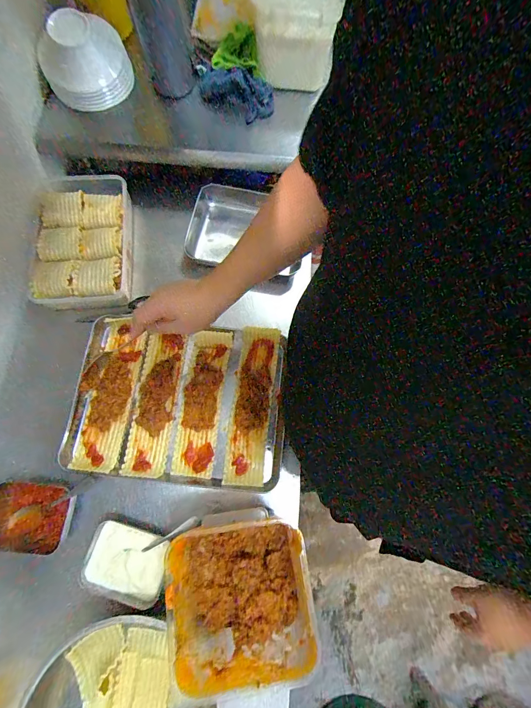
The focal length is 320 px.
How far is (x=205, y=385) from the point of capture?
640 millimetres

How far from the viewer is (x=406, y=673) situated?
1153 mm

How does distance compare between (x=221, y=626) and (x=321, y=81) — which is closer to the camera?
(x=221, y=626)

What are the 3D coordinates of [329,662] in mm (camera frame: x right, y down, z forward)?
(221, 1062, 1107)

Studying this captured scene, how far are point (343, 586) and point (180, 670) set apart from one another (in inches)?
40.58

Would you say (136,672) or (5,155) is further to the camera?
(5,155)

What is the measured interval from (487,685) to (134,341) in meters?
1.613

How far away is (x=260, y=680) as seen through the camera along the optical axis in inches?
14.99

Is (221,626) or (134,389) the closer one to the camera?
(221,626)

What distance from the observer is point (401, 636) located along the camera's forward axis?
117.8 centimetres

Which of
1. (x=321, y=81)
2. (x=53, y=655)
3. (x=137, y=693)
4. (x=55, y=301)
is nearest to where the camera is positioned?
(x=53, y=655)

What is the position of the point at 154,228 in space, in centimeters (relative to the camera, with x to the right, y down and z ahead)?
(-24.9, -28.1, 71.9)

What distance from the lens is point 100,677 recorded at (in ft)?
1.557

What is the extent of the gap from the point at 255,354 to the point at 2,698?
69.6 centimetres

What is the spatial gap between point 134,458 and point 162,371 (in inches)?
6.59

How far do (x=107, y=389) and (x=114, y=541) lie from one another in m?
0.262

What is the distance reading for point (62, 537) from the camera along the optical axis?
1.739ft

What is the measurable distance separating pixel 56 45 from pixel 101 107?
0.361ft

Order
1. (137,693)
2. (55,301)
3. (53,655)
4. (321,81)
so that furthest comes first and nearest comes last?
(321,81) > (55,301) > (137,693) > (53,655)

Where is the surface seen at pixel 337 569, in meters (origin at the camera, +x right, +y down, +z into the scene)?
(0.273, 0.824, 1.224)

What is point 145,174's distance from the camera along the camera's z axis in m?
0.684

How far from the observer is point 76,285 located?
2.020 ft

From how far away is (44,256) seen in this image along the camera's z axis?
62.6 centimetres
